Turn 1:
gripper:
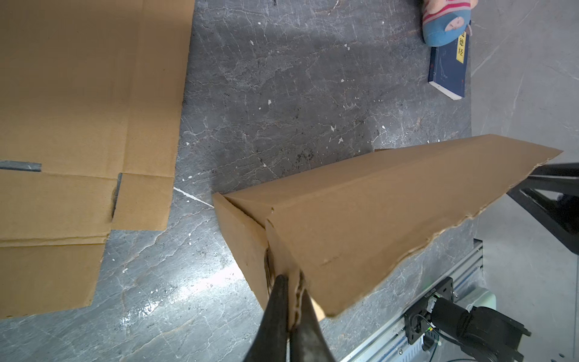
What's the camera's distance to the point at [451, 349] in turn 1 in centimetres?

About 55.1 centimeters

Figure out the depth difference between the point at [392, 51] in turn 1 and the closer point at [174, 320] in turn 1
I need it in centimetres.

About 16.3 centimeters

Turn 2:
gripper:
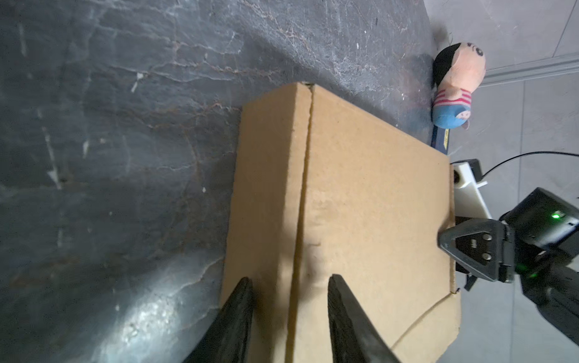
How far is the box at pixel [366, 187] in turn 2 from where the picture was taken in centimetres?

About 13.6 centimeters

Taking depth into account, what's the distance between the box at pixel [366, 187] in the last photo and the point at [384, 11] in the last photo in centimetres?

About 25.5 centimeters

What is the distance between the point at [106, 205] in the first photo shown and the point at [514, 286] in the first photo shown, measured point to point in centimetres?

About 97.1 centimeters

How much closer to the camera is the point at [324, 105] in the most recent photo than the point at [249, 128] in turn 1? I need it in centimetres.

14.9 centimeters

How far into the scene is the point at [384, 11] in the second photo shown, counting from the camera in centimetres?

About 26.4 centimeters

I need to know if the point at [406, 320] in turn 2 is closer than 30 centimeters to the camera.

Yes

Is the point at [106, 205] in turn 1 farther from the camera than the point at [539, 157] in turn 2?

No

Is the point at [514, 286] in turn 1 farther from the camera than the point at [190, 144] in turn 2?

Yes

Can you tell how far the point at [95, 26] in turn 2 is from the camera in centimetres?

About 7.7 centimeters

